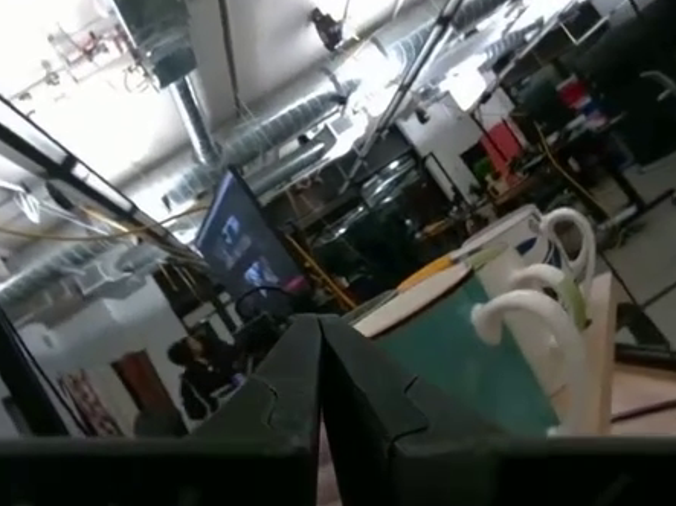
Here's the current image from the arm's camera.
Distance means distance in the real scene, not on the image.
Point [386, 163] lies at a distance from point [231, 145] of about 5.5 feet.
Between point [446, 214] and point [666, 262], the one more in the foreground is point [666, 262].
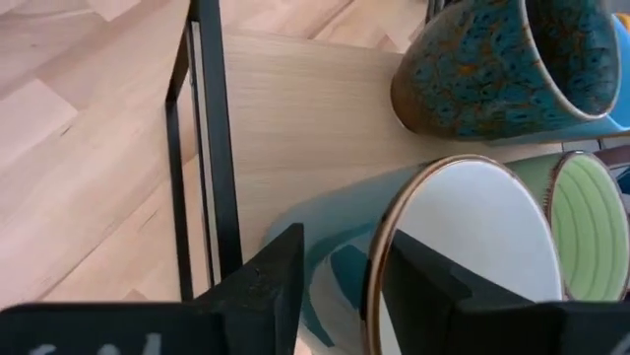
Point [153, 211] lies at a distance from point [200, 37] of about 0.6 feet.
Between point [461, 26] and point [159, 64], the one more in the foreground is point [461, 26].
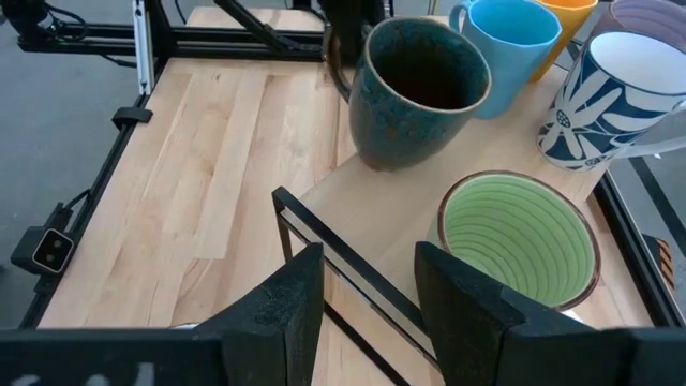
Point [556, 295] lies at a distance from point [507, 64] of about 0.8 feet.
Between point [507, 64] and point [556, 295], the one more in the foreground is point [556, 295].
